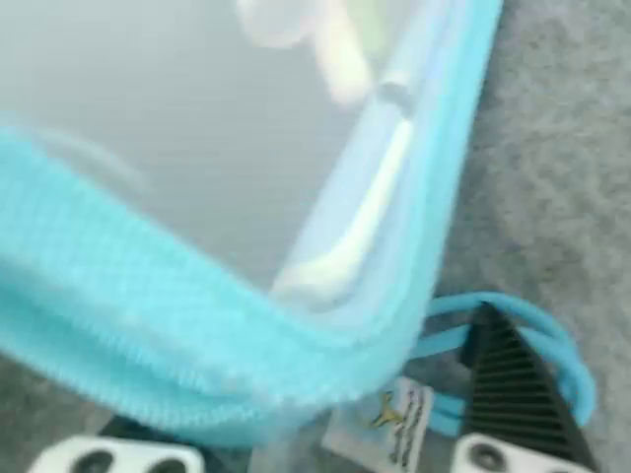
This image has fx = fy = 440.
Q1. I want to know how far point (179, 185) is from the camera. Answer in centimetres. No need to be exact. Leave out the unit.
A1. 16

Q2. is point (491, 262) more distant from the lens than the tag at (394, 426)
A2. Yes.

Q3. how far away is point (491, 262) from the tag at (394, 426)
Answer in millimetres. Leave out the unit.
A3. 68

